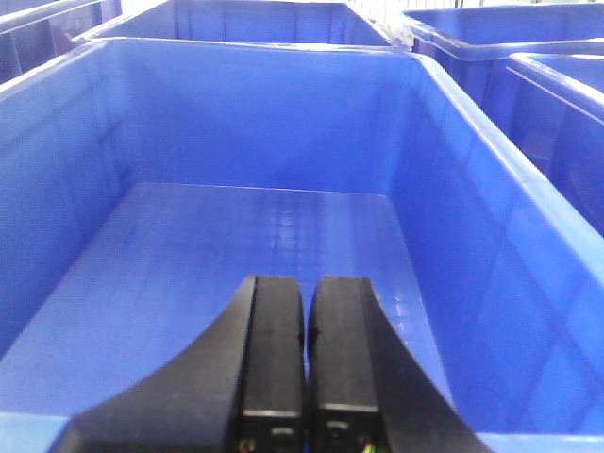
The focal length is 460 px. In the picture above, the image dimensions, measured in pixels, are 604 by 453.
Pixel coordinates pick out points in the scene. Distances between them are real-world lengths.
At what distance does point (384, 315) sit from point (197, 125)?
42.7 centimetres

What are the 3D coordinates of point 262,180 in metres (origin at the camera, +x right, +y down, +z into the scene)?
(-0.032, -0.026, 0.522)

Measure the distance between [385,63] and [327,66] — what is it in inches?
2.25

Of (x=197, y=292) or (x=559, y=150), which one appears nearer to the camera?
(x=197, y=292)

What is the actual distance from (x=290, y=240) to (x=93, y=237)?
18.2cm

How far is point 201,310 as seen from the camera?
1.174 feet

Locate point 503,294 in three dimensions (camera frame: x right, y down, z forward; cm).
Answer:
(11.0, 4.7, 24.3)

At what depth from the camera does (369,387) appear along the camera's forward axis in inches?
2.96

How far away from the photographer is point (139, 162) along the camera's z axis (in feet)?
1.69

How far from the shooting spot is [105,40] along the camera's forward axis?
45.0 cm

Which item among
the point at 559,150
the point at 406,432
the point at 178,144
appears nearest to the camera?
the point at 406,432

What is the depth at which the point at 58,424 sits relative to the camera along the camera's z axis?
0.452 feet

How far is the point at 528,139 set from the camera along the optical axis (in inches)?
18.78

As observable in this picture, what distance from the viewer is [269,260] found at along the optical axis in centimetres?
41.7

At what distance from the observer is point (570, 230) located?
0.20 metres

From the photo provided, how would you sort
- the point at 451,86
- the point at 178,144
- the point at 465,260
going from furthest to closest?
1. the point at 178,144
2. the point at 451,86
3. the point at 465,260

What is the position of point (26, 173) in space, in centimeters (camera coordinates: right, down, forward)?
(-18.8, -2.2, 33.2)

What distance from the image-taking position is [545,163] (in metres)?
0.45

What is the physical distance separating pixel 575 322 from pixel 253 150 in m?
0.37

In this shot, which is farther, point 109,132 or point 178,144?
point 178,144

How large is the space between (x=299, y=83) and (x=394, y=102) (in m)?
0.10

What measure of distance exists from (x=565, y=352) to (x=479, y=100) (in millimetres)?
440

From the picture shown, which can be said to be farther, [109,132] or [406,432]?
[109,132]
